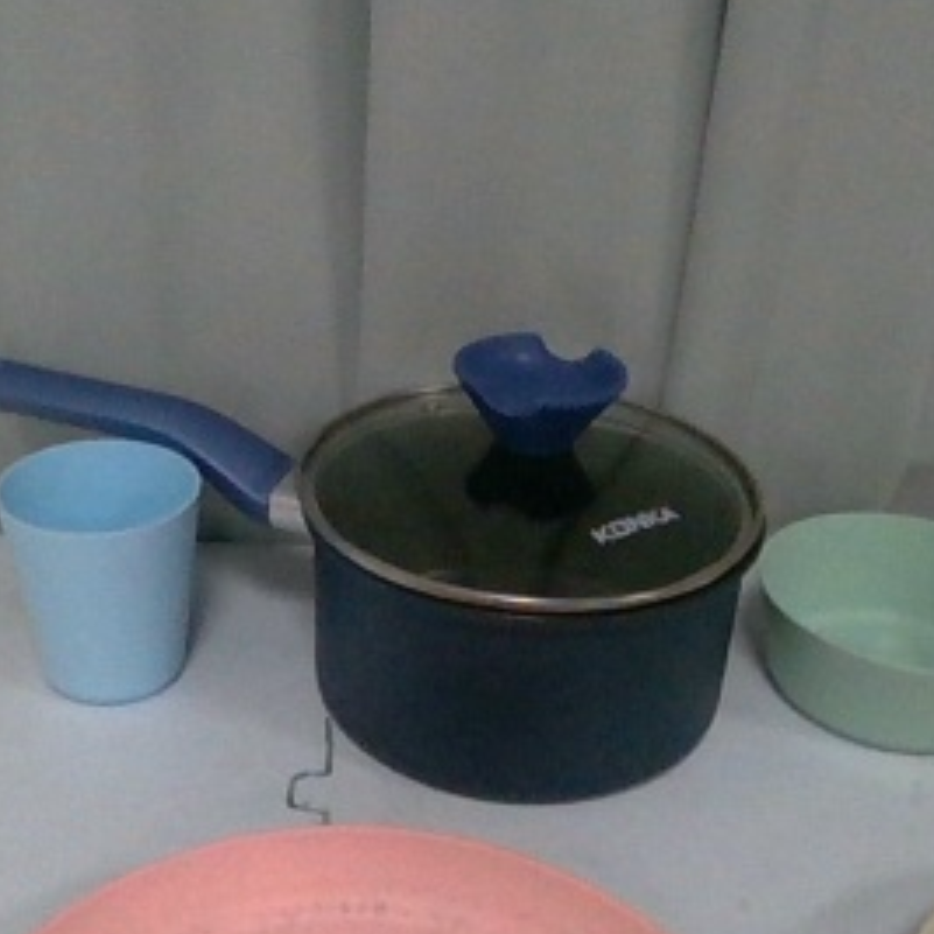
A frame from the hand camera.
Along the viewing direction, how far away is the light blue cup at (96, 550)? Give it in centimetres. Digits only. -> 50.1
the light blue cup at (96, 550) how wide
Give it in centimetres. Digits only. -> 6.3
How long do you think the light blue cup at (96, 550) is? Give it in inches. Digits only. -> 4.1
